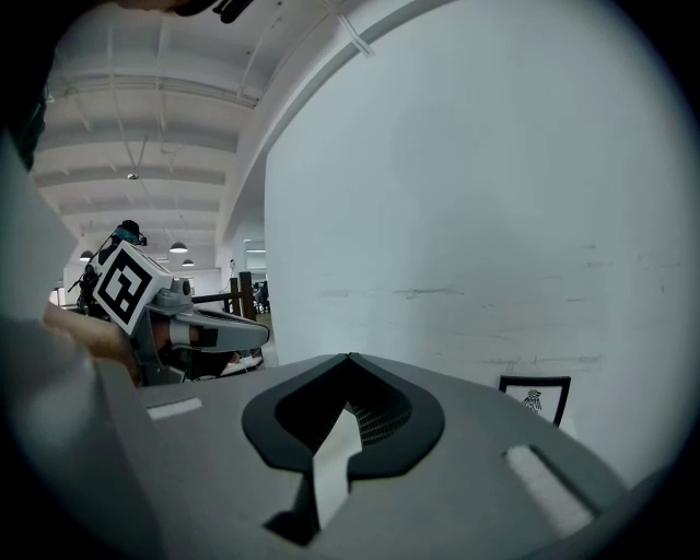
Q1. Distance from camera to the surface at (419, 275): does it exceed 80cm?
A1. No.

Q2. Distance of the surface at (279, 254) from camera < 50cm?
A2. No.

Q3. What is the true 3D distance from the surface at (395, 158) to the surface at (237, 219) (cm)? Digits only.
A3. 262.1

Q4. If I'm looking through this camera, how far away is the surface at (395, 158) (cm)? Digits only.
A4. 35.8

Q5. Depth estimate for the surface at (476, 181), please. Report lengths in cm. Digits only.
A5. 24.6

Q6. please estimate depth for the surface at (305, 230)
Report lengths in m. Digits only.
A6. 0.647

